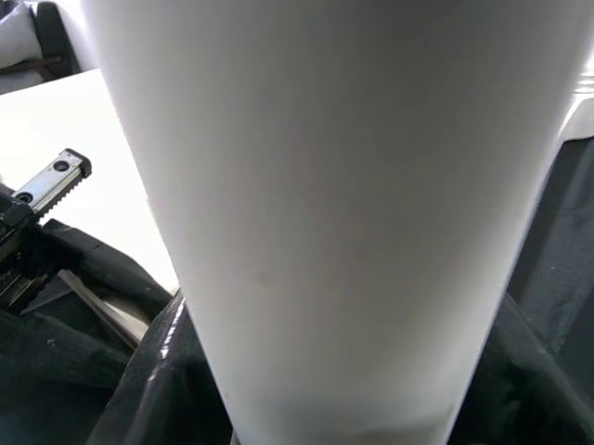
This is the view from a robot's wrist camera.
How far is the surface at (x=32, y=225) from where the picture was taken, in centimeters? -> 14.9
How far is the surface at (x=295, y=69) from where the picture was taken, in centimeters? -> 4.0
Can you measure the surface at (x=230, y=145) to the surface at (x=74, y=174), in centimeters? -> 14.9
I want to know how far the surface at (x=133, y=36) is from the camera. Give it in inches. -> 1.6
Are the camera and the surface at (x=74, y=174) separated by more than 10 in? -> No.
